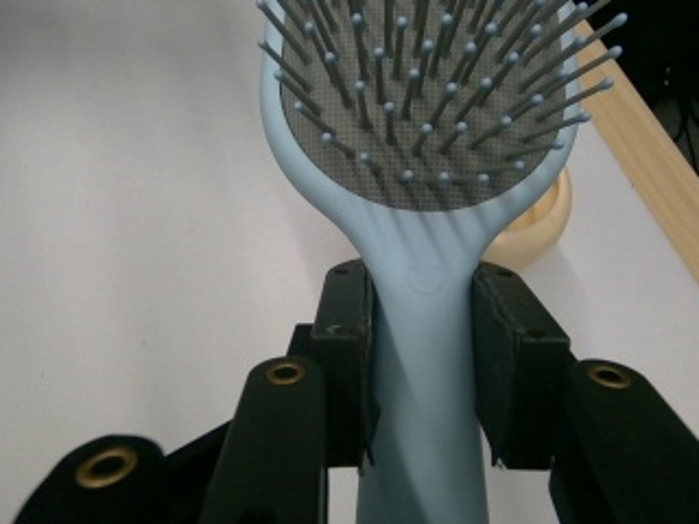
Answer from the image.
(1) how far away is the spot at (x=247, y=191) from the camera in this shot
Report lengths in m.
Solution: Maybe 0.316 metres.
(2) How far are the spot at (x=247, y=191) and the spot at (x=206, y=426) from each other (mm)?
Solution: 148 millimetres or so.
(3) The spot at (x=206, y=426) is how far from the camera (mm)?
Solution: Roughly 255 millimetres.
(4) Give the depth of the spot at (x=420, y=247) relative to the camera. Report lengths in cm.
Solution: 9.3 centimetres or so.
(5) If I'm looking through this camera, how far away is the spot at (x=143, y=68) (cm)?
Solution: Looks like 34.5 centimetres.
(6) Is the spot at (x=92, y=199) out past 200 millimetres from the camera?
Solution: yes
